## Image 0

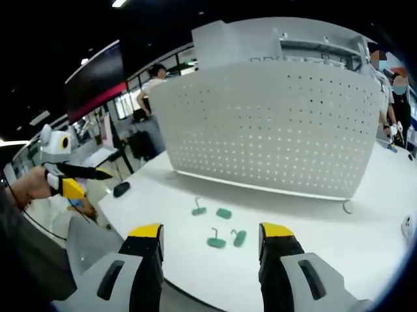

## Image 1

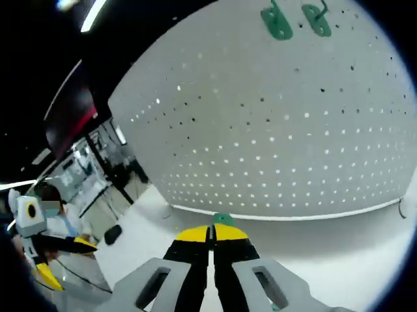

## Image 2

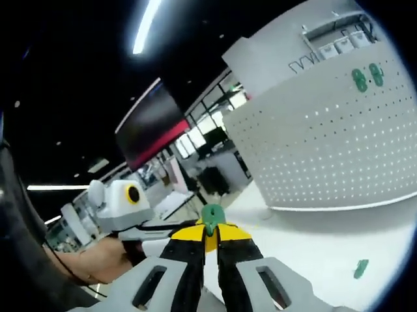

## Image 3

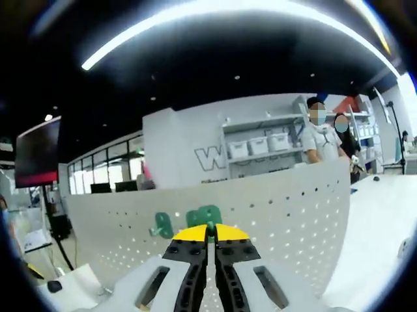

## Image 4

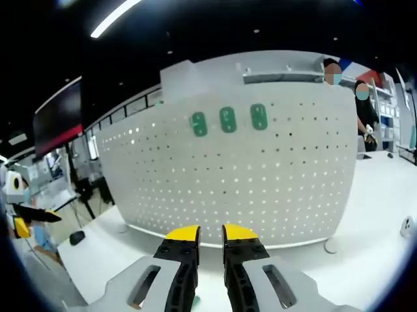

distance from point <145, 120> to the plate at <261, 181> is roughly 0.27 meters
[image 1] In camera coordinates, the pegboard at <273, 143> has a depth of 0.17 meters.
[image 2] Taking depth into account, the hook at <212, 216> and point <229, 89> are 4.17 meters apart.
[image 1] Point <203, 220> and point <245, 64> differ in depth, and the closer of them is point <245, 64>.
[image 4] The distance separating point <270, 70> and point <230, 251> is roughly 2.93 meters.
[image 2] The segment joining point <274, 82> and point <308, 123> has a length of 2.58 meters.
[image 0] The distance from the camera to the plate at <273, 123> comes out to 0.30 meters.
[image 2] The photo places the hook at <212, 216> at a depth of 0.12 meters.
